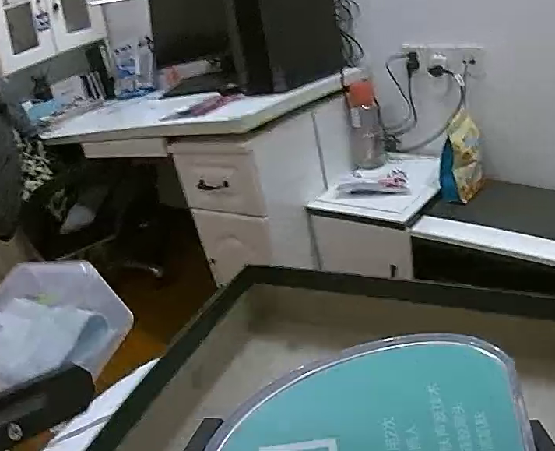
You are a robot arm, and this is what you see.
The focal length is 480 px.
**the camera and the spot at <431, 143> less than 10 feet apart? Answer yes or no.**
Yes.

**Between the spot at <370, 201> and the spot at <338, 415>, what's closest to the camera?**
The spot at <338, 415>.

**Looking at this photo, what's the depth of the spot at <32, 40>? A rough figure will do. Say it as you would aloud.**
Six feet.

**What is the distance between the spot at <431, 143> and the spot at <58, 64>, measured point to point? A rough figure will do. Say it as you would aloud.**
Six feet.

